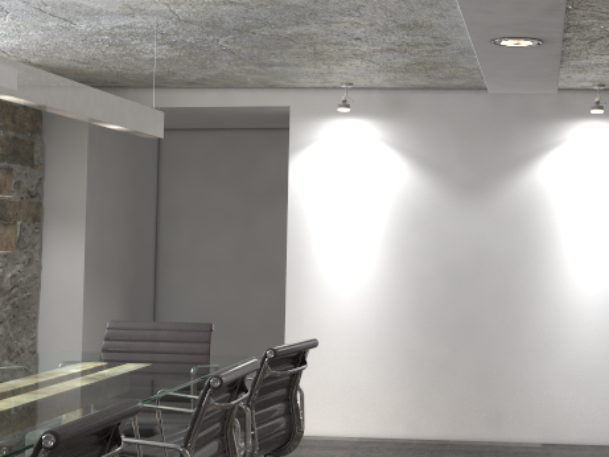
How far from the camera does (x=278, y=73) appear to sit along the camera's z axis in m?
6.73

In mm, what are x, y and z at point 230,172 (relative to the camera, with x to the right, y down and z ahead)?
(-542, -419, 8817)

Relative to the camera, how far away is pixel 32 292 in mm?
7513

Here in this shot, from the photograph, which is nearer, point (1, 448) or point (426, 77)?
point (1, 448)

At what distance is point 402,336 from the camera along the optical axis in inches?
282

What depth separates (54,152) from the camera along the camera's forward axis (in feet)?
25.0

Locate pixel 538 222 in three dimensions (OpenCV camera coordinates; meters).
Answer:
(1.42, -0.03, 7.01)

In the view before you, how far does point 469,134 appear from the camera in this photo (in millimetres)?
7108

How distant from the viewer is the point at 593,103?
6.96 meters

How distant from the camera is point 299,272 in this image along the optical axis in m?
7.31

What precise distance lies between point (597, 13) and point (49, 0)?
2.22 m

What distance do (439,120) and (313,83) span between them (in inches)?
31.4

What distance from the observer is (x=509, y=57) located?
16.4 ft

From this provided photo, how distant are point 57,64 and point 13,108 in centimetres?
72

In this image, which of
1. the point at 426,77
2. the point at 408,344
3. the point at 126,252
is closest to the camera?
the point at 426,77

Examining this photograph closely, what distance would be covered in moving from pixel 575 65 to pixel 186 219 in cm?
372

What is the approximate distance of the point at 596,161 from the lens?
6948mm

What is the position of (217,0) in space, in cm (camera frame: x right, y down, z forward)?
(-34, -91, 471)

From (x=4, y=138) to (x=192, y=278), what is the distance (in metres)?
2.17

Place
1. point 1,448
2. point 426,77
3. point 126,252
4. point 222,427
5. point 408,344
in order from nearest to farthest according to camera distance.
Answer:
1. point 1,448
2. point 222,427
3. point 426,77
4. point 408,344
5. point 126,252

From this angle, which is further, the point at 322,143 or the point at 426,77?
the point at 322,143

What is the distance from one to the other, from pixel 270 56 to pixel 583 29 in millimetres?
1759
